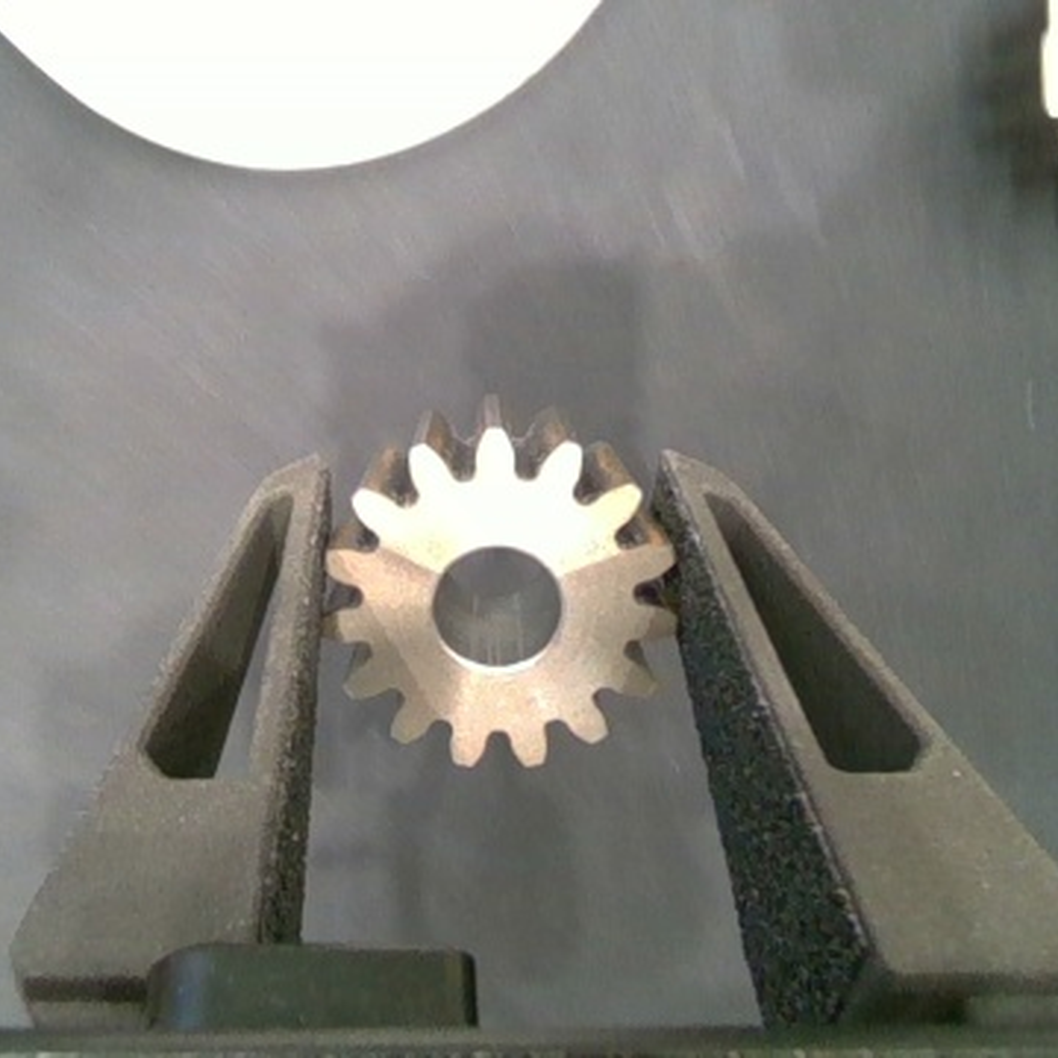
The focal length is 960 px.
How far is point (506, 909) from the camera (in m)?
0.202
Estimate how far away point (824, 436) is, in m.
0.174
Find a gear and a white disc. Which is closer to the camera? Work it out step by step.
Gear: at (456, 648), depth: about 11.2 cm
White disc: at (260, 83), depth: about 16.6 cm
Compare the depths: 11.2 < 16.6
Answer: gear
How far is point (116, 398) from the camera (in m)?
0.189
